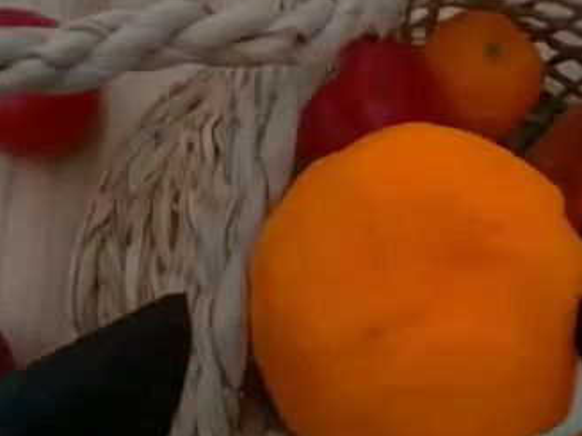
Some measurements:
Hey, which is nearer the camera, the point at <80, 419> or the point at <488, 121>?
the point at <80, 419>

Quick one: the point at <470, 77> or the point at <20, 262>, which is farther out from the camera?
the point at <20, 262>

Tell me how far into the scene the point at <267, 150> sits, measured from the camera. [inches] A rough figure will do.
5 in

